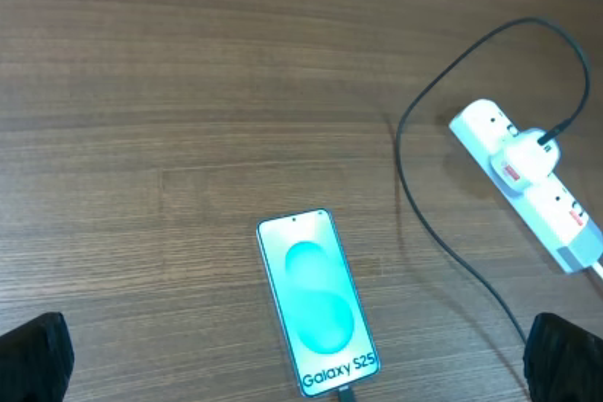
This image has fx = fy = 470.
Where's the phone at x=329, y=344 relative to the claw, left or right?
Right.
what depth is the phone at
38.4 cm.
Where does the phone lie vertically with respect to the gripper's line of approach, according to the wrist camera?
Down by 22.3 cm.
